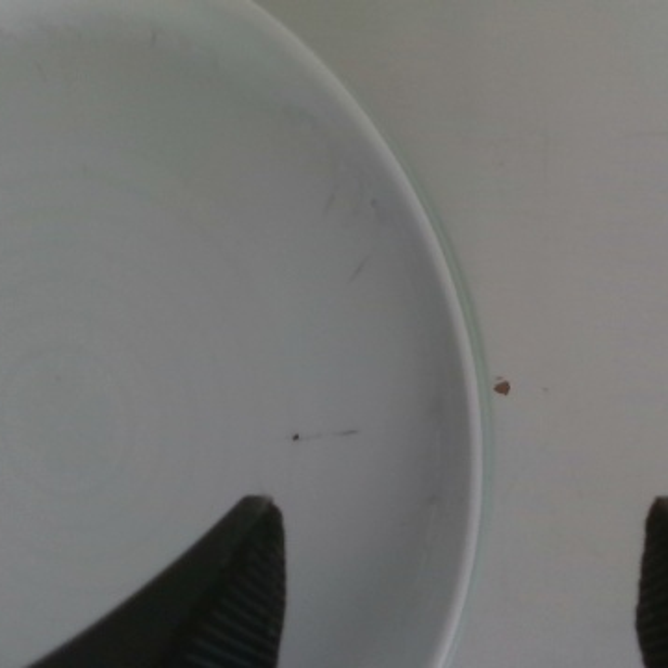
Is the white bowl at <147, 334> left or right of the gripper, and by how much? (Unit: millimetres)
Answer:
Left 63 mm.
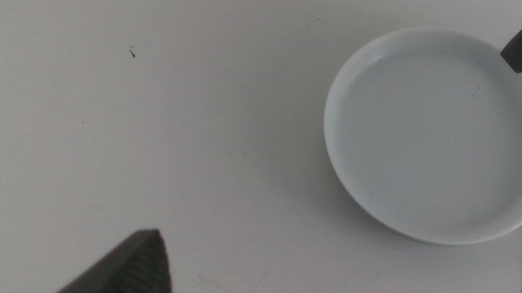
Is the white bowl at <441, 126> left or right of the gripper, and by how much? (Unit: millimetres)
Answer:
Right 89 mm.
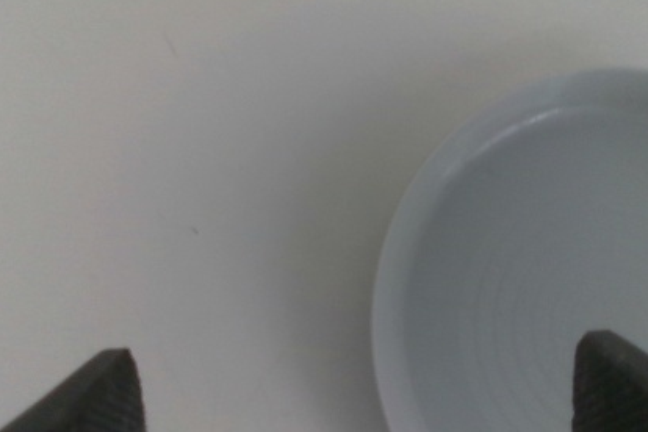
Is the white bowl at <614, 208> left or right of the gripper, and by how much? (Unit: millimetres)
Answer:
Right 95 mm.
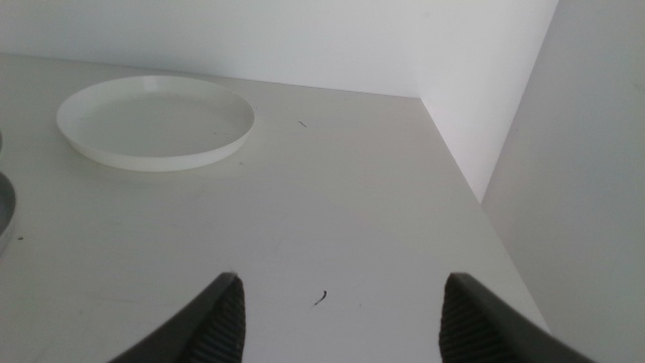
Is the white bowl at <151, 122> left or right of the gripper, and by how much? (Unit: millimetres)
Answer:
Left 189 mm.
